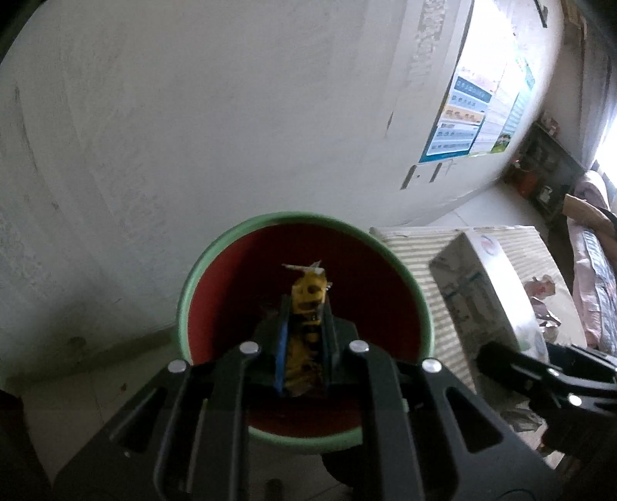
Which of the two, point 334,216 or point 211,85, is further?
point 334,216

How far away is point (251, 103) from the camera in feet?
0.885

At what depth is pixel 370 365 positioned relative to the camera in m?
0.067

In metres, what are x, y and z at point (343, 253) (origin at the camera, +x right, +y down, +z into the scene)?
(0.045, 0.014, 0.292)

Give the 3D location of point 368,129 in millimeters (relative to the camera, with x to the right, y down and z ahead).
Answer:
(119, -220, 415)

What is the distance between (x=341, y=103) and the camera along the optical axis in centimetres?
34.0

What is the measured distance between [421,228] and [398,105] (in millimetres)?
264

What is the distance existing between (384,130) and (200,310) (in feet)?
1.519

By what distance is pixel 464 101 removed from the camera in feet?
1.616

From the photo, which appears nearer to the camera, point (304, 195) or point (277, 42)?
point (277, 42)

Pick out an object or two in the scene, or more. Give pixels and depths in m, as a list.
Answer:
- yellow wrapper (306, 308): 0.103 m
- bin (186, 308): 0.200 m

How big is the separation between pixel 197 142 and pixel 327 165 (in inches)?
9.79

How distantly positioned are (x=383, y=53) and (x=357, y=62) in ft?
0.202

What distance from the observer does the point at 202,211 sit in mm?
358

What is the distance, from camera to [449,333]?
0.230m

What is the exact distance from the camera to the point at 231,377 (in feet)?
0.209

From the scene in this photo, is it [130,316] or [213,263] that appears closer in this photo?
[213,263]

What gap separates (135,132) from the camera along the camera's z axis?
0.208m
